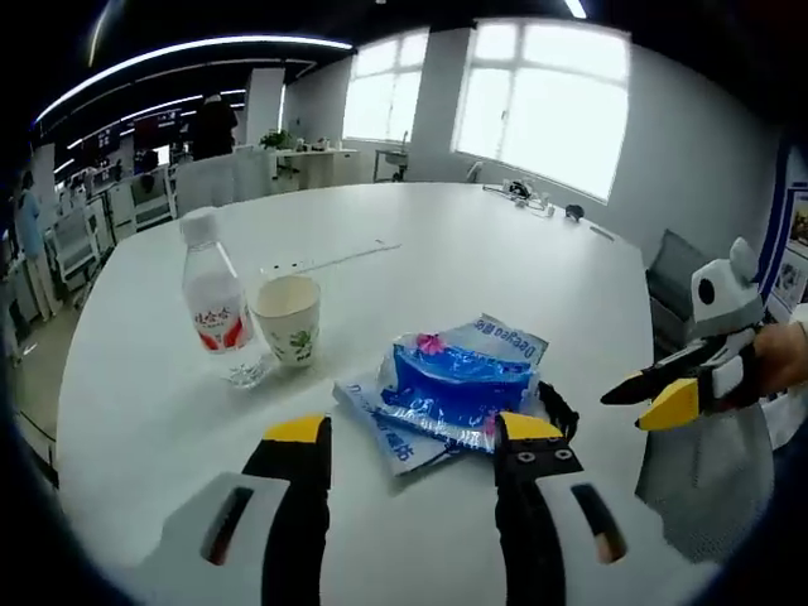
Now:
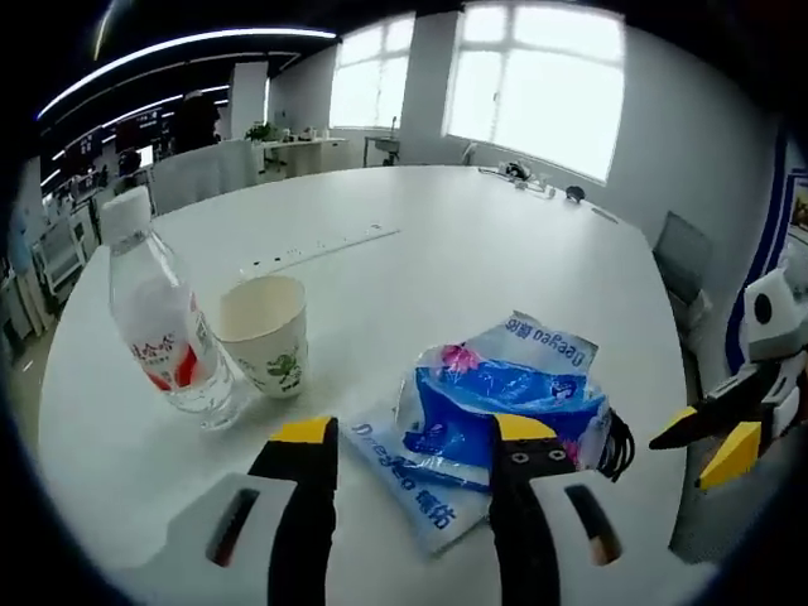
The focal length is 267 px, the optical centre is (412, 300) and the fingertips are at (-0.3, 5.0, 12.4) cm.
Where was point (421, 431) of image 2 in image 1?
[395, 390]
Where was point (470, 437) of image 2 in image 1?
[432, 398]
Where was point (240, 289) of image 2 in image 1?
[270, 284]
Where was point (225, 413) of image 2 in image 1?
[252, 374]
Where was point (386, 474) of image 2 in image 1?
[367, 418]
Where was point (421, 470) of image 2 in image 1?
[392, 418]
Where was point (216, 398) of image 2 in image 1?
[247, 362]
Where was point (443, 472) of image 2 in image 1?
[410, 422]
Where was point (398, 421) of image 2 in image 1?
[378, 382]
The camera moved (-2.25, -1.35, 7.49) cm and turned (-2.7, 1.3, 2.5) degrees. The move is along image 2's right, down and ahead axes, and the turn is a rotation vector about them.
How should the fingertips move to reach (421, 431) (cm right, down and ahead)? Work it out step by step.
In image 1: (395, 390)
Lens distortion: too large to triangulate
Depth by eye: about 15.6 cm
Right of the camera: about 0.5 cm
Down from the camera: about 8.4 cm
From the fingertips = (right, down, depth) - fingertips = (0.5, 8.4, 15.6) - (-0.3, 5.0, 12.4) = (0.8, 3.4, 3.2) cm
Would the fingertips close on that exact spot? no
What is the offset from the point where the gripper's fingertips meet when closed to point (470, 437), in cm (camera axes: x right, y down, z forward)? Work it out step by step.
In image 1: (432, 398)
Lens distortion: too large to triangulate
Depth by eye: about 15.0 cm
Right of the camera: about 3.6 cm
Down from the camera: about 8.7 cm
From the fingertips = (right, down, depth) - fingertips = (3.6, 8.7, 15.0) - (-0.3, 5.0, 12.4) = (3.9, 3.7, 2.6) cm
Would the fingertips close on that exact spot? no
